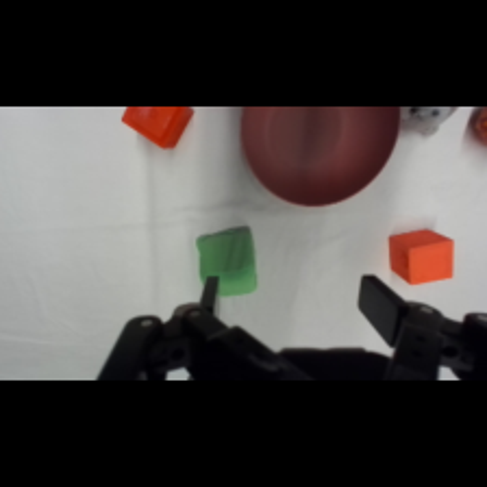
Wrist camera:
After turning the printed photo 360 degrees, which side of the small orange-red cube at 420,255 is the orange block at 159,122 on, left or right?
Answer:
left
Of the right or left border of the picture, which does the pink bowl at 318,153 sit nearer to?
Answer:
right
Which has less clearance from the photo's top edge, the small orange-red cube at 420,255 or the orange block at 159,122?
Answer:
the orange block
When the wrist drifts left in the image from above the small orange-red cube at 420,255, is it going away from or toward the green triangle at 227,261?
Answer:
toward
